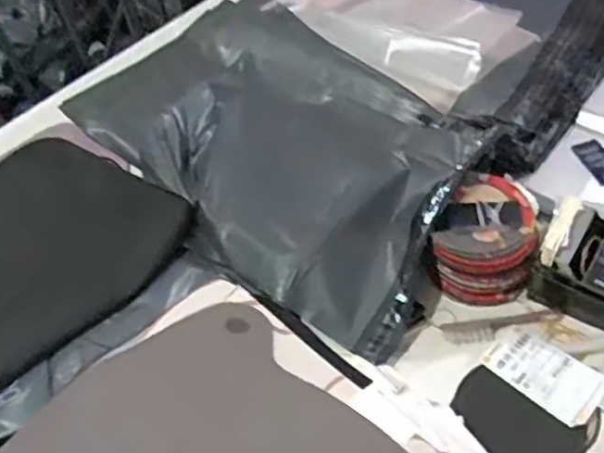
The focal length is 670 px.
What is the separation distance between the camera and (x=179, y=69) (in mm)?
1186

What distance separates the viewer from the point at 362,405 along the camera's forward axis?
74.6cm

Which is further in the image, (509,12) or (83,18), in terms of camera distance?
(83,18)

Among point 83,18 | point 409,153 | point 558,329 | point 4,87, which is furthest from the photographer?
point 83,18

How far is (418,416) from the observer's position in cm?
74.4

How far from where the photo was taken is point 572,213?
0.816 m

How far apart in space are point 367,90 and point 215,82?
0.277 metres

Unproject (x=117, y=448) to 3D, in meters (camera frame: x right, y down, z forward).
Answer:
(-0.265, 0.319, 0.958)

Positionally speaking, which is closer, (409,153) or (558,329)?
(558,329)

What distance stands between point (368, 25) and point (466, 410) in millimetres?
741

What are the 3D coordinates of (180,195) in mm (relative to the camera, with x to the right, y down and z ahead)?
(-179, -45, 982)

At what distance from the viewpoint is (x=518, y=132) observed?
1009 mm

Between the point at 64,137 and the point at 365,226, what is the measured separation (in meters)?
0.592

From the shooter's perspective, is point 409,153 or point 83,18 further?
point 83,18

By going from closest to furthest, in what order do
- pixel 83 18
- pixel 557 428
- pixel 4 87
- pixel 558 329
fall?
pixel 557 428 < pixel 558 329 < pixel 4 87 < pixel 83 18

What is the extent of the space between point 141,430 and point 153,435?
1.9 cm

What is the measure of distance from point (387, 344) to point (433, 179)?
238 mm

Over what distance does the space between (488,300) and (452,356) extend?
0.094 m

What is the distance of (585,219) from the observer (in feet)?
2.684

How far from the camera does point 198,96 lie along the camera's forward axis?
45.67 inches

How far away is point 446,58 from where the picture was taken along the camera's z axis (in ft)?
3.863

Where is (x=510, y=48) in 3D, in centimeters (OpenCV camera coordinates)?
(36.7, -31.3, 117.3)

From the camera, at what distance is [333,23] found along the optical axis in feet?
4.032
